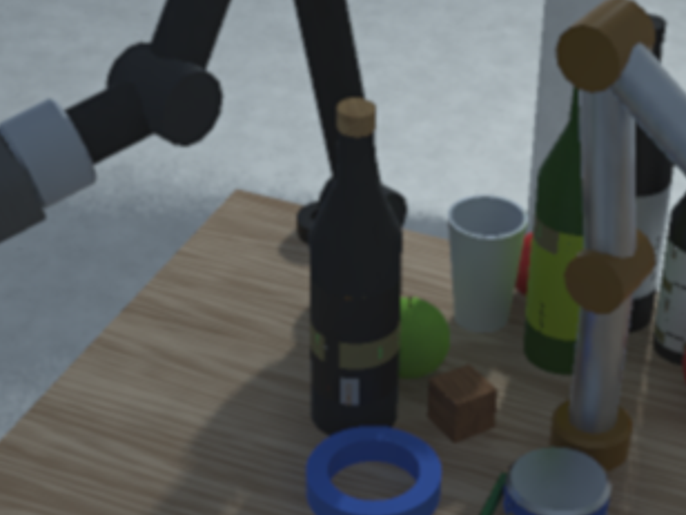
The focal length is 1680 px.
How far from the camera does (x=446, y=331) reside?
1479mm

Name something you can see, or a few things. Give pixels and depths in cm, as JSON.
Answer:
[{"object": "block", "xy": [462, 404], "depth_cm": 140.6}]

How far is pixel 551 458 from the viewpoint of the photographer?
4.456 ft

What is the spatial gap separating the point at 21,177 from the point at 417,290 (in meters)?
0.561

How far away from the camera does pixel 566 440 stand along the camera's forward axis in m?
1.383

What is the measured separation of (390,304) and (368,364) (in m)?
0.057

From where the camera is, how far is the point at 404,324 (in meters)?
1.462

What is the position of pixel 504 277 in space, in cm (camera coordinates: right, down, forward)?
(14.7, 1.8, 152.3)

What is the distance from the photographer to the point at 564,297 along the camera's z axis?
57.48 inches

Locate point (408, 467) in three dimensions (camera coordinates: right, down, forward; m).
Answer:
(0.055, 0.174, 1.392)

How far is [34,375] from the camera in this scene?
2784 mm

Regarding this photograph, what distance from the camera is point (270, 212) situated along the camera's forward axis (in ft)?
5.677

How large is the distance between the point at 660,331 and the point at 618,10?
403 millimetres

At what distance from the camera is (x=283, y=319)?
157.6 centimetres
